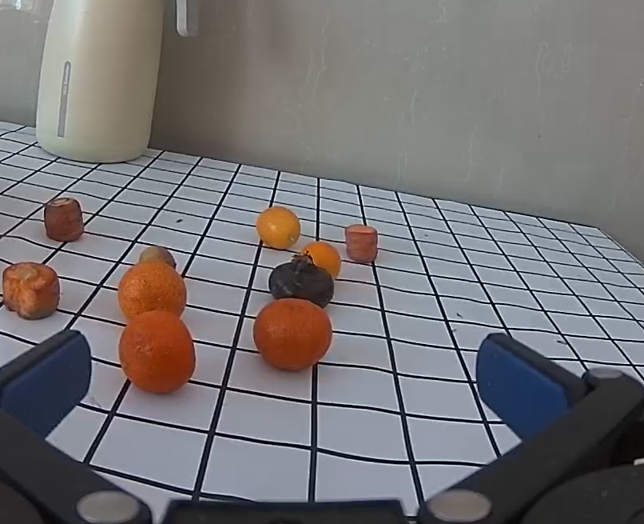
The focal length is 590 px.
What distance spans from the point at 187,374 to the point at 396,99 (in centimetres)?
52.0

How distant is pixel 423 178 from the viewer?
2.425ft

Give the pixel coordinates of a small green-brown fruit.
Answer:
(157,255)

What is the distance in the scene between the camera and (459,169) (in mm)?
735

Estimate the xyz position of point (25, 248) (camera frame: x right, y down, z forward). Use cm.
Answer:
(-21.2, -0.6, 39.0)

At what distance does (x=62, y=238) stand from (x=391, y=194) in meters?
0.404

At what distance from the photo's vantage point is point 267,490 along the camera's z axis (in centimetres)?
23.6

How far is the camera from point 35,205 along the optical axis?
0.464 m

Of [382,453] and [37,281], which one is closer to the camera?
[382,453]

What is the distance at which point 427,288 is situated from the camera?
467mm

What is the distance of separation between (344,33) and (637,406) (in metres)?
0.663

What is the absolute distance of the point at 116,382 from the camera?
11.06 inches

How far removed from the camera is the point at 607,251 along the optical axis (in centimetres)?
64.7

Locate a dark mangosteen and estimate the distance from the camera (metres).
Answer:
(301, 281), 0.387 metres

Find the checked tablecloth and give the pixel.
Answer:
[381, 397]

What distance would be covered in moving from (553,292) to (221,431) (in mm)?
349

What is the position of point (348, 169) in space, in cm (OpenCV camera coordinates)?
(3.4, -11.5, 73.5)

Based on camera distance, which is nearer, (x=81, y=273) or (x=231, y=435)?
(x=231, y=435)

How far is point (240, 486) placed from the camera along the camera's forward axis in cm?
23.5

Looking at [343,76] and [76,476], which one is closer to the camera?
[76,476]
